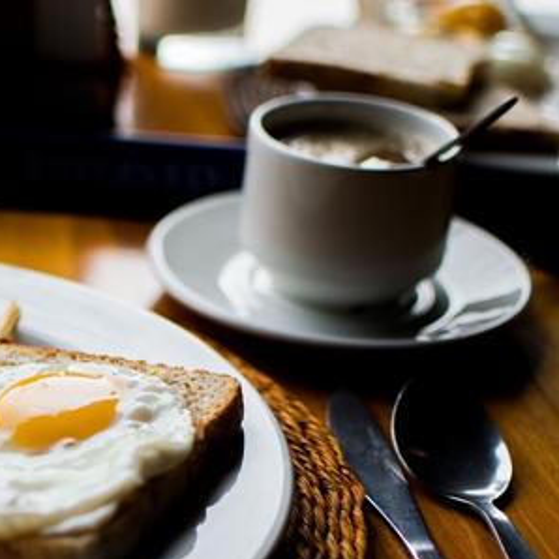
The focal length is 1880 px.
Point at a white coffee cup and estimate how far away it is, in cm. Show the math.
Pixel: (344, 203)
Opposite edges: (248, 145), (439, 261)
Size in the image = √((439 − 248)² + (261 − 145)²) = 223 px
True size ≈ 8.3 cm
Depth = focal length × true size ÷ size in the image = 1880 × 8.3 ÷ 223 = 70.0 cm
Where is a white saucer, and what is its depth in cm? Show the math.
Pixel: (272, 316)
Opposite edges: (152, 263), (524, 304)
Size in the image = √((524 − 152)² + (304 − 263)²) = 374 px
True size ≈ 14.6 cm
Depth = focal length × true size ÷ size in the image = 1880 × 14.6 ÷ 374 = 73.4 cm
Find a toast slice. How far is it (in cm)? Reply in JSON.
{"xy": [60, 541], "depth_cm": 53.3}
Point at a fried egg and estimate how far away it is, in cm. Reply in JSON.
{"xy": [23, 445], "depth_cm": 57.5}
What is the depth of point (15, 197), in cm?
82.4
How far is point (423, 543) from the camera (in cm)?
58.7
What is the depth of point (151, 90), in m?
0.916
